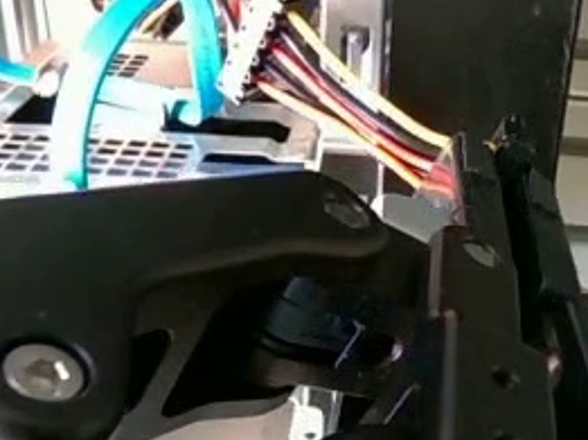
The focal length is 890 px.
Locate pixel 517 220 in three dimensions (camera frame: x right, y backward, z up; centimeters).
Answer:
(3.7, -14.6, 0.0)

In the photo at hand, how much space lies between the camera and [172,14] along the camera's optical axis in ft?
1.05

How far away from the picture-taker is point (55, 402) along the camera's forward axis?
7.3 centimetres

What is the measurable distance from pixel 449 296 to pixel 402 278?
1.3 centimetres

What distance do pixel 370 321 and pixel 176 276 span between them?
32 millimetres

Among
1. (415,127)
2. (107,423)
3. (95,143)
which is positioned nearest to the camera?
(107,423)

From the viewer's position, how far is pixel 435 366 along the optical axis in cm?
9.1

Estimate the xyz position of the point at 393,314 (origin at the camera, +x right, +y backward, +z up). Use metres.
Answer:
(0.013, -0.115, -0.012)

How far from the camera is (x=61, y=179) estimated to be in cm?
19.4

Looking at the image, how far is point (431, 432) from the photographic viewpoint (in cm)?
8.2

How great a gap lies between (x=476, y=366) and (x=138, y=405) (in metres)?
0.04

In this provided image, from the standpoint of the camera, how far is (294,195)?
0.379ft

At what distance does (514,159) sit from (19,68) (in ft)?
0.61

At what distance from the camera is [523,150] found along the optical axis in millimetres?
161

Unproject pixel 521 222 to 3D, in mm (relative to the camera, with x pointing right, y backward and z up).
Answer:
(38, -145, 0)

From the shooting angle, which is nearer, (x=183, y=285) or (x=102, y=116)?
(x=183, y=285)

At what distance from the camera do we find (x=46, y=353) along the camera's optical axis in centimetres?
7.7

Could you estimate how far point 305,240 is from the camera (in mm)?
108

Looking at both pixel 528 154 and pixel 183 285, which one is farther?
pixel 528 154

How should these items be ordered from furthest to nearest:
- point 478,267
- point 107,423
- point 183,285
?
1. point 478,267
2. point 183,285
3. point 107,423

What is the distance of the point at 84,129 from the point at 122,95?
83 mm

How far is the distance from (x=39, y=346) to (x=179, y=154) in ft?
0.58

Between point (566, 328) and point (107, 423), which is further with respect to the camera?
point (566, 328)
